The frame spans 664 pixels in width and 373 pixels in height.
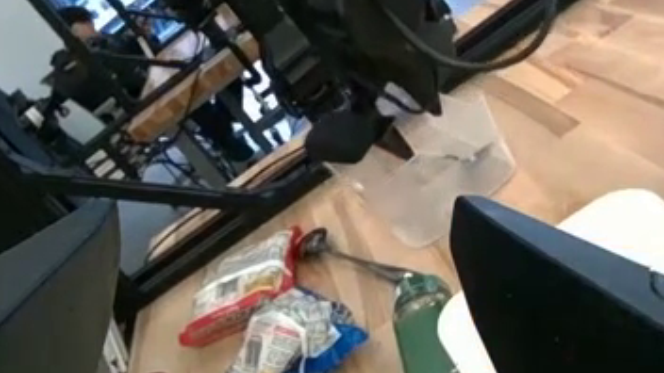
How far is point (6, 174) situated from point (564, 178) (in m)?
0.60

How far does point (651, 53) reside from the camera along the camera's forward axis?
1.918 feet

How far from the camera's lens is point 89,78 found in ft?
8.27

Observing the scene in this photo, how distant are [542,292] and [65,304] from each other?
2.63 inches

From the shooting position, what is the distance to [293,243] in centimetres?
66.6

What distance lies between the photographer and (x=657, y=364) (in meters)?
0.07

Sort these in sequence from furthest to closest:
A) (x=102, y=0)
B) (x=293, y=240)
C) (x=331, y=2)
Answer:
(x=102, y=0)
(x=293, y=240)
(x=331, y=2)

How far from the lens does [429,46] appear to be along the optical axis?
1.532 ft

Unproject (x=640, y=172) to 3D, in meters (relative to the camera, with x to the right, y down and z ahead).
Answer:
(0.224, -0.012, 0.487)

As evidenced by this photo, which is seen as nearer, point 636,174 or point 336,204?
point 636,174

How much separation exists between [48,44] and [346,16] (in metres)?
3.38

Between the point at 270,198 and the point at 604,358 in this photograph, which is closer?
the point at 604,358

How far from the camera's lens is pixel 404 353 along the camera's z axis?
426 millimetres

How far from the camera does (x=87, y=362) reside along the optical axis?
0.291 ft

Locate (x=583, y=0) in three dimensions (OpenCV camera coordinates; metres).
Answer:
(0.285, -0.214, 0.731)

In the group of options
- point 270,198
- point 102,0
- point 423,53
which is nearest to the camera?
point 423,53

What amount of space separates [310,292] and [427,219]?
0.404 ft

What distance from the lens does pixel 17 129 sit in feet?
5.21

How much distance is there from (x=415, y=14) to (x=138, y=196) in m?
0.43

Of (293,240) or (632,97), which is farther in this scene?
(293,240)

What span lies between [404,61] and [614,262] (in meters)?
0.40

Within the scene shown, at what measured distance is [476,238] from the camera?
0.12 meters

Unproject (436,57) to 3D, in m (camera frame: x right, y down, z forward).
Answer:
(0.076, -0.097, 0.465)
